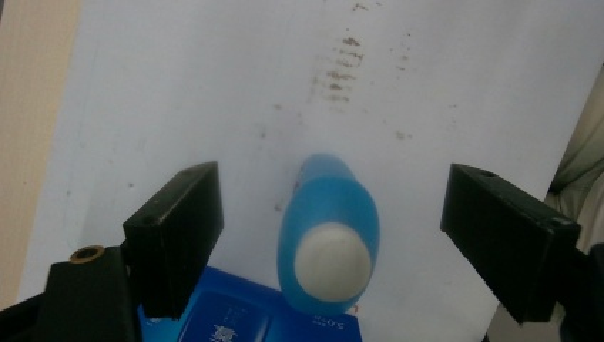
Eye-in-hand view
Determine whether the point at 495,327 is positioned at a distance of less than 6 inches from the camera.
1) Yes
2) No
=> 2
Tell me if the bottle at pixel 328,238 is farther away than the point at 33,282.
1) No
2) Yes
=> 1
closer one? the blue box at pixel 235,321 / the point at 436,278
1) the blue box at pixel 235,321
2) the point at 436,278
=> 1
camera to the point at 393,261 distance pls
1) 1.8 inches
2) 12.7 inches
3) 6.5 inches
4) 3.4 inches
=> 2
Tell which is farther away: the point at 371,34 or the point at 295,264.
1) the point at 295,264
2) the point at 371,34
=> 2
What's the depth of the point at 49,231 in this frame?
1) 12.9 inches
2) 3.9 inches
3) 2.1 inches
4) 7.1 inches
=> 1
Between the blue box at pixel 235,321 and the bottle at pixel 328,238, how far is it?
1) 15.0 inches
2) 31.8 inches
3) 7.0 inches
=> 3
